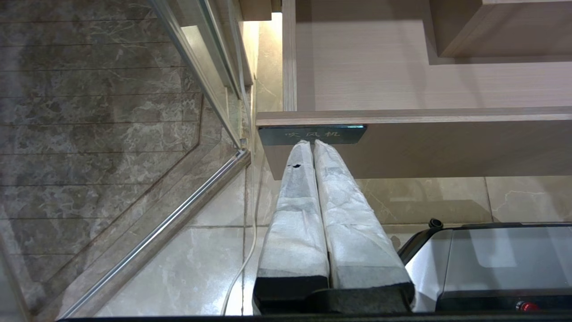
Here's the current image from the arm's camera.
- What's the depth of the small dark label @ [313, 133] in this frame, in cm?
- 27.5 centimeters
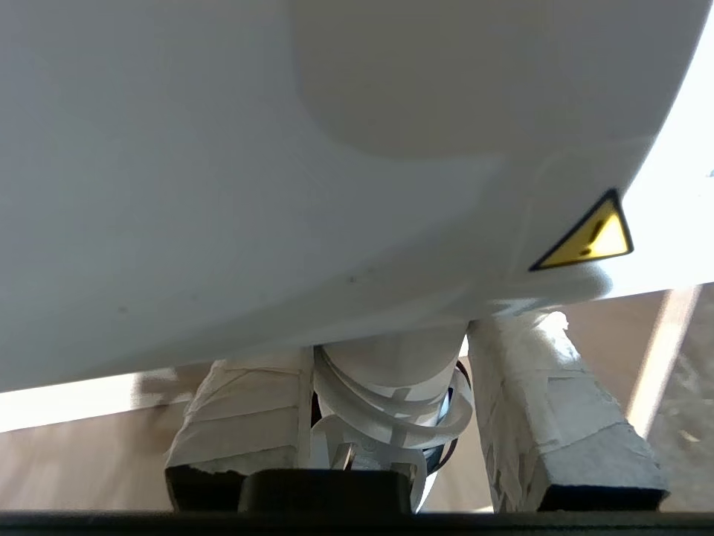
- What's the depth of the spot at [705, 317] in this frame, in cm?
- 29.4 centimeters
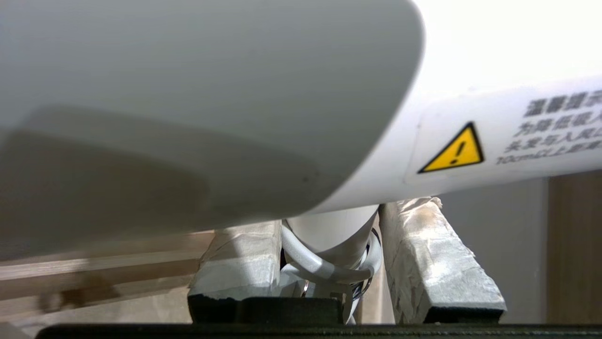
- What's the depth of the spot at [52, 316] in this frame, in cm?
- 33.7 centimeters
